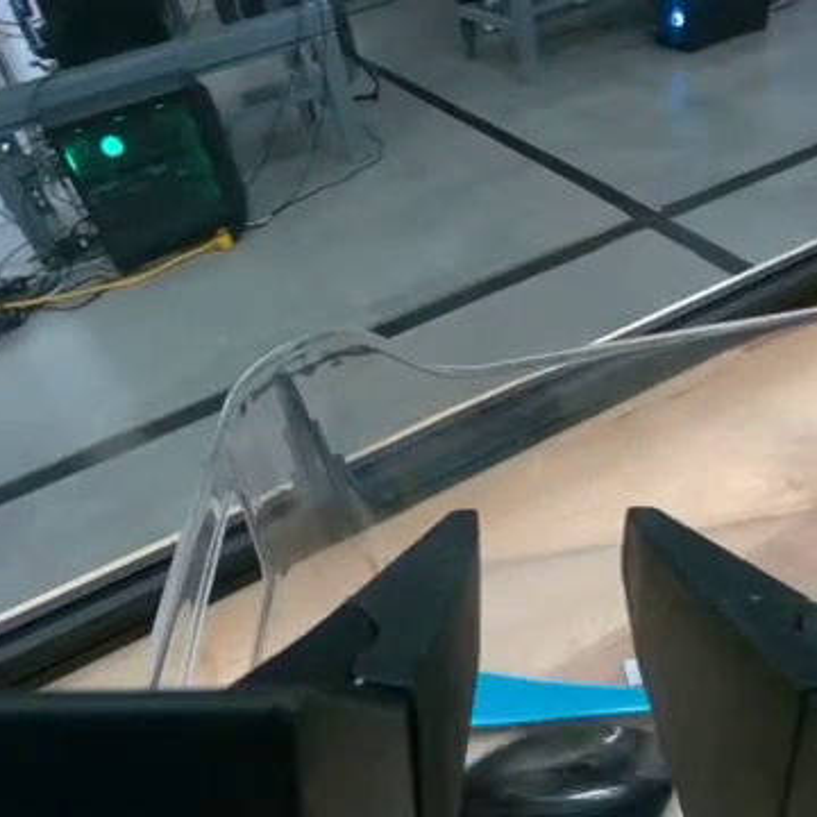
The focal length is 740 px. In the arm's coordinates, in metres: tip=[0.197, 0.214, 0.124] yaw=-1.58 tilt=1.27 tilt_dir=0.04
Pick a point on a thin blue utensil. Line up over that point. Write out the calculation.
Thin blue utensil: pixel (518, 702)
Where the gripper would land: below the image
Offset right in the image: about -0.020 m
Offset up in the image: about 0.052 m
Image right, in the arm's axes = (cos(yaw), sin(yaw)) = (cos(-1.58), sin(-1.58)) = (-0.009, -1.000)
Image up, in the arm's axes = (-sin(yaw), cos(yaw)) = (1.000, -0.009)
Move = offset right * image right + offset up * image up = -0.020 * (-0.009, -1.000) + 0.052 * (1.000, -0.009) = (0.052, 0.020) m
New position = tip + move = (0.197, 0.214) + (0.052, 0.020) = (0.249, 0.234) m
Distance to move = sqrt(0.052^2 + 0.020^2) = 0.056 m
Lined up to begin with (within 0.02 m)? 0.056 >= 0.02, so no
